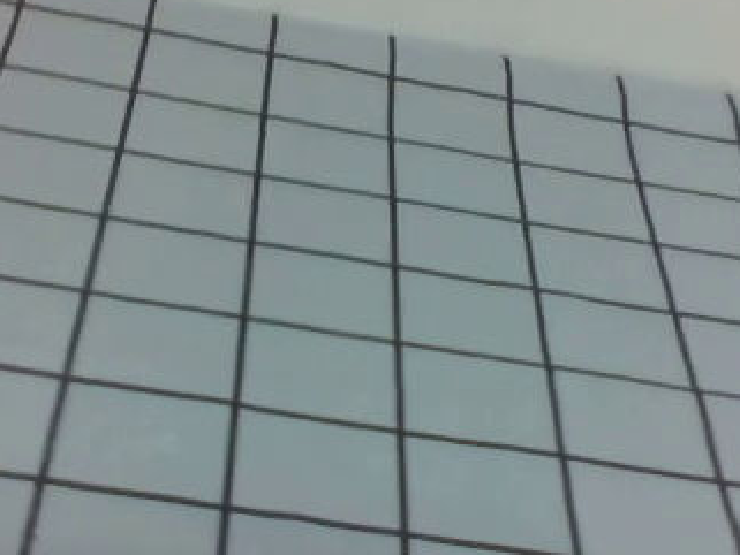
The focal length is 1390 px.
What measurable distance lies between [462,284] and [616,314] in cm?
5.5

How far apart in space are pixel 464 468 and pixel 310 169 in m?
0.149

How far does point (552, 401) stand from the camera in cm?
43.7

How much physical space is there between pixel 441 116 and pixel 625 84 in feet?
0.329

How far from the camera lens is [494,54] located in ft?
1.992

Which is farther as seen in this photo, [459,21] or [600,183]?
[459,21]

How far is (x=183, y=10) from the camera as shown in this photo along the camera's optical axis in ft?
1.891

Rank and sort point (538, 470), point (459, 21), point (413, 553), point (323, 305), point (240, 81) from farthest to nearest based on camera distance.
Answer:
point (459, 21), point (240, 81), point (323, 305), point (538, 470), point (413, 553)

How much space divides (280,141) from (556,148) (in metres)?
0.114

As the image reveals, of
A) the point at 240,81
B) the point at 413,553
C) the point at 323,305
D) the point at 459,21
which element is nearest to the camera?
the point at 413,553

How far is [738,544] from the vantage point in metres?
0.406

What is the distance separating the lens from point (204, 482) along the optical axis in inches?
14.83

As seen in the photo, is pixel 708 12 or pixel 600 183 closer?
pixel 600 183

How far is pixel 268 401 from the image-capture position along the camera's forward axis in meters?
0.408

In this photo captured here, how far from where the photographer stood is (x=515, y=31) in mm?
600

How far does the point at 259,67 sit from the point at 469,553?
24.8 cm

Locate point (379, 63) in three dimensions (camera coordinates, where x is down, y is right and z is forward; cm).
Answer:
(-8.7, 0.4, 57.9)

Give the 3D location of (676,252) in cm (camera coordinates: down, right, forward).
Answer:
(-0.9, 11.2, 52.0)

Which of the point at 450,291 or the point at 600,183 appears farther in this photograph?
the point at 600,183

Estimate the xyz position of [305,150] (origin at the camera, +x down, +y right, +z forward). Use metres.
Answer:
(-0.046, -0.024, 0.517)

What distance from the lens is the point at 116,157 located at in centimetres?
48.6

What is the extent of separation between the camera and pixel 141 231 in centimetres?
45.7

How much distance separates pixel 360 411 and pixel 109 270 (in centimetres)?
9.3
